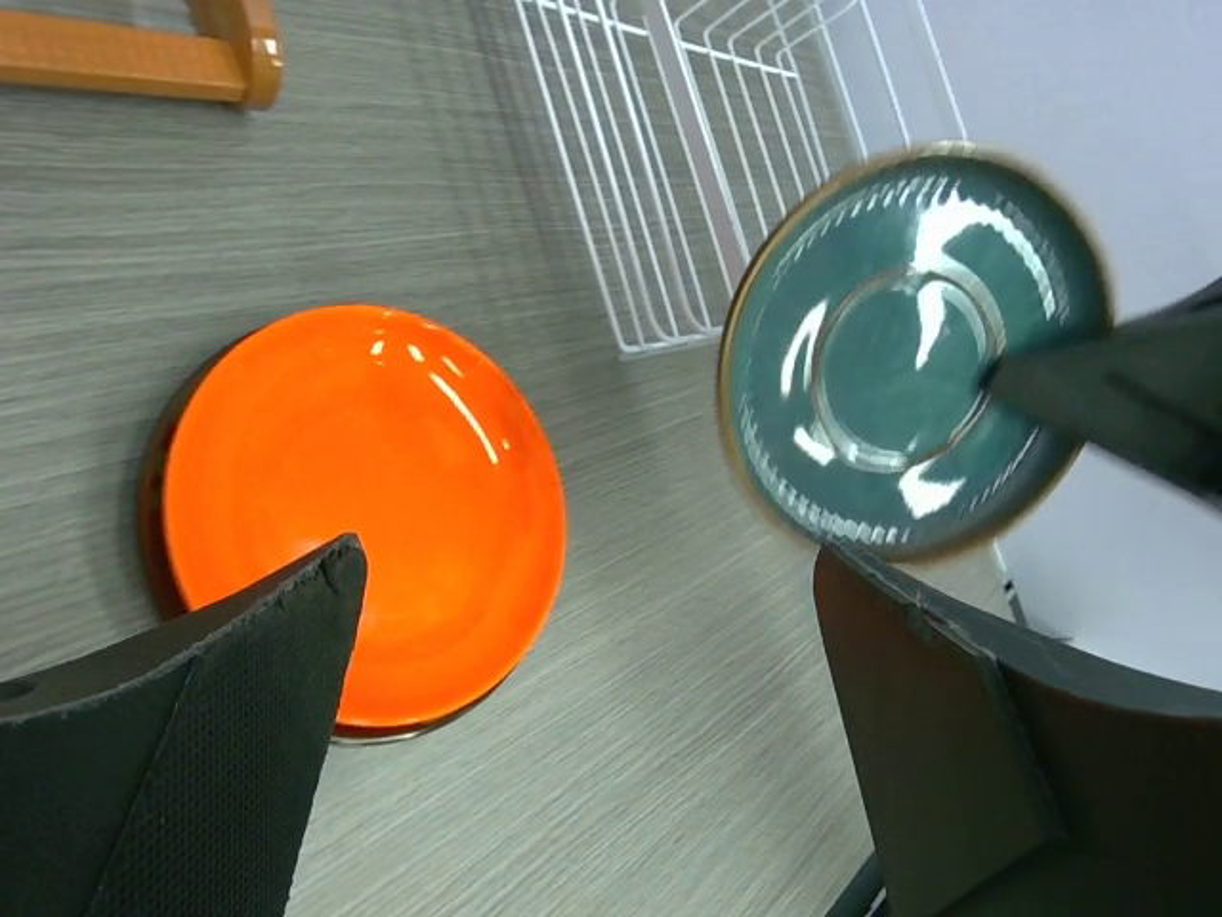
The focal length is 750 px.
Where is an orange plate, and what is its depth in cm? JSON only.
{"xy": [350, 419], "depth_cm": 28.0}
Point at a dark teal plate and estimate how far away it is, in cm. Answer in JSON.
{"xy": [936, 262], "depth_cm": 24.4}
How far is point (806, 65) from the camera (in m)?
0.639
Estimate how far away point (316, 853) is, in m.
0.253
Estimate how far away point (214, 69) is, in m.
0.266
